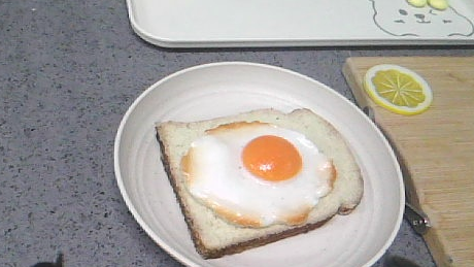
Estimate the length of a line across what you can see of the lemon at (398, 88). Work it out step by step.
Real span ≈ 5.9 cm
Edges: (365, 72), (430, 104)
Apparent span = √((430 − 365)² + (104 − 72)²) = 72 px
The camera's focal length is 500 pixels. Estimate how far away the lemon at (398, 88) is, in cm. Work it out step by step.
Distance = focal length × real span / apparent span = 500 × 5.9 / 72 = 41.0 cm
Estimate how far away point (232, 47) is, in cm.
45.7
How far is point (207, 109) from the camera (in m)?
0.393
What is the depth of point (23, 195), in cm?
32.5
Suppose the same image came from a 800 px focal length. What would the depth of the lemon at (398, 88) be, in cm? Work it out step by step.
Distance = focal length × real span / apparent span = 800 × 5.9 / 72 = 65.6 cm
